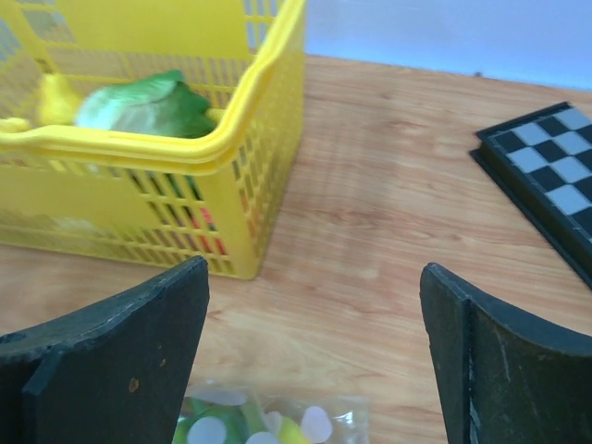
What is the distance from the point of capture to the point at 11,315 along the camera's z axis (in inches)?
18.15

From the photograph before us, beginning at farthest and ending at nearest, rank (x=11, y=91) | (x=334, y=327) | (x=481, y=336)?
1. (x=11, y=91)
2. (x=334, y=327)
3. (x=481, y=336)

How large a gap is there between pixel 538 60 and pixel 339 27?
334 millimetres

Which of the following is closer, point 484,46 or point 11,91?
point 11,91

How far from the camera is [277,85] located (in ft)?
1.21

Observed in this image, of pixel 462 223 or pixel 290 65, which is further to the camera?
pixel 462 223

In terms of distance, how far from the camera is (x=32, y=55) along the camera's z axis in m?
0.58

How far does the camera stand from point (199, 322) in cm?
14.0

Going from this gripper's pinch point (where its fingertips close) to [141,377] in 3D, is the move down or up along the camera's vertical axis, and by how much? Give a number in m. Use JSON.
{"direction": "down", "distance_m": 0.021}

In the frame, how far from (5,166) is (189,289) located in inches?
10.95

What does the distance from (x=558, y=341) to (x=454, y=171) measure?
1.615 feet

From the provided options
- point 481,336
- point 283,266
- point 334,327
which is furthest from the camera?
point 283,266

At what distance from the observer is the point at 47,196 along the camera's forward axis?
358mm

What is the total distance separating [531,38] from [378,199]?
14.80 inches

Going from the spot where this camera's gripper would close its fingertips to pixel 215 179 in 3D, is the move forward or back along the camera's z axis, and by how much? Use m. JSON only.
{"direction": "forward", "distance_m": 0.130}

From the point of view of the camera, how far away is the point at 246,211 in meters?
0.36

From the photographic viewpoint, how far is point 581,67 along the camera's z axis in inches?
23.43

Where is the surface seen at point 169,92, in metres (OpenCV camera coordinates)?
(-0.144, -0.148, 0.467)

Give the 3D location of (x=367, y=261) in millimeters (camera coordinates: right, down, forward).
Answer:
(84, 45, 455)

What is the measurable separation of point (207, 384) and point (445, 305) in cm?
34.0

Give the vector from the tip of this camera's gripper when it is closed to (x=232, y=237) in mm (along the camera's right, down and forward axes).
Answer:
(-62, -4, 210)

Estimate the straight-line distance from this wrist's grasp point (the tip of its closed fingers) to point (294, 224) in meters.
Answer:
0.35

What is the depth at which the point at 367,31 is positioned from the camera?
66.6 centimetres

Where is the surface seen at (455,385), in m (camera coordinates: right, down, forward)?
(0.043, 0.044, 0.102)

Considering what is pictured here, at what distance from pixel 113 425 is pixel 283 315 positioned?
1.136ft

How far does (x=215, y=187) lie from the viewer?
0.29m

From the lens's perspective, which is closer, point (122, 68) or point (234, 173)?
point (234, 173)
